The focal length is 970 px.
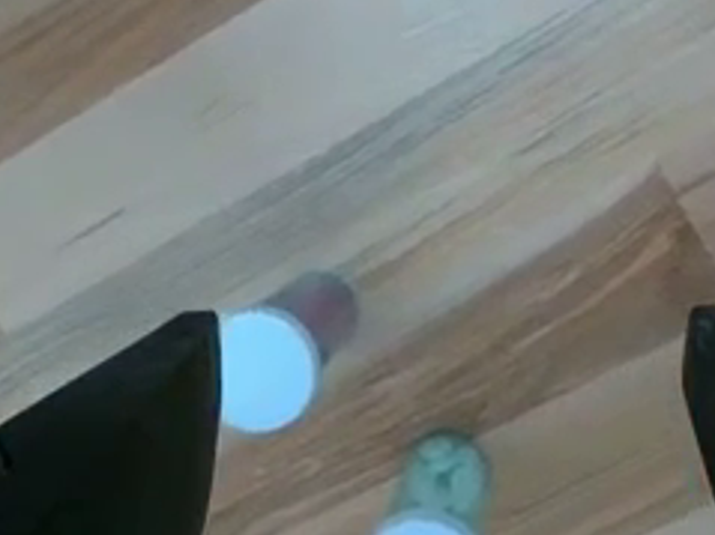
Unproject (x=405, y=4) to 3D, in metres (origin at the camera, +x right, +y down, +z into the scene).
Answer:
(0.013, -0.070, 0.251)

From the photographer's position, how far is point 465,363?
10.40 inches

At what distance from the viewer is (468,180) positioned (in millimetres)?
256

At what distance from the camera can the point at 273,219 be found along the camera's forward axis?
10.52 inches

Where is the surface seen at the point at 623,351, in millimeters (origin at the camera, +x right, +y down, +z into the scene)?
(70, 22, 256)

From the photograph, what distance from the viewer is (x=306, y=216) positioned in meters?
0.265

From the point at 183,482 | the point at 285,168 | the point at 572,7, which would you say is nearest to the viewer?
the point at 183,482

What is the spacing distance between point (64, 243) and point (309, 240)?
0.237 feet

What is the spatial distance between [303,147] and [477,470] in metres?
0.097

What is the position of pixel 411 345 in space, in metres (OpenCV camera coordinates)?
(0.015, 0.021, 0.266)

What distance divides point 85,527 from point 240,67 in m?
0.205

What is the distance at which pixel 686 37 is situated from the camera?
240 millimetres

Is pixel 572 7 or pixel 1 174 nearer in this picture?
pixel 572 7

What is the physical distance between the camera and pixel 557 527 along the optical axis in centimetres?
26.7

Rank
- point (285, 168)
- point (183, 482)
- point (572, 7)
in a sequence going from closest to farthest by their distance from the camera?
point (183, 482)
point (572, 7)
point (285, 168)

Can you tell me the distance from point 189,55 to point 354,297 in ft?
0.264

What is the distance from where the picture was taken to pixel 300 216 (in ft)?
0.871

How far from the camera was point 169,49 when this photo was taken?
26.4 cm

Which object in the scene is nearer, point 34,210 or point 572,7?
point 572,7

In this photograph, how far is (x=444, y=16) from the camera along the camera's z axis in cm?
25.0

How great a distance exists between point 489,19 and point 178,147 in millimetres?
92

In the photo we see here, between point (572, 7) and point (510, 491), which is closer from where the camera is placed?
point (572, 7)

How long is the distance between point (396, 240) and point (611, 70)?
72 mm
